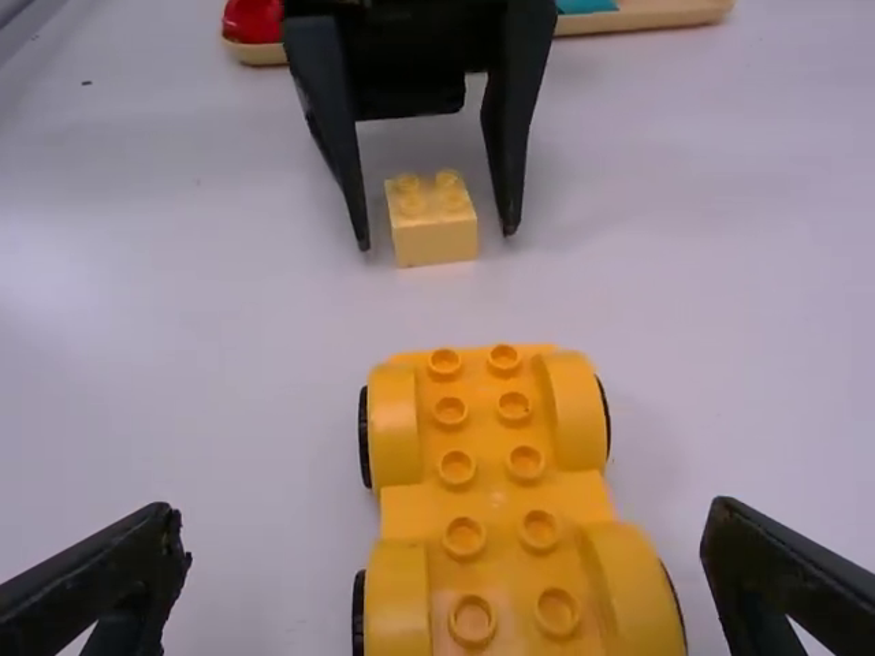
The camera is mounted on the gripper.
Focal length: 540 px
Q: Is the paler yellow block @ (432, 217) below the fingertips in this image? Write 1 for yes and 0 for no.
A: 0
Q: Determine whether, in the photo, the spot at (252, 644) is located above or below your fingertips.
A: below
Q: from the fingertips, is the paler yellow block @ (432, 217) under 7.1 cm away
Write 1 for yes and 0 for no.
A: 0
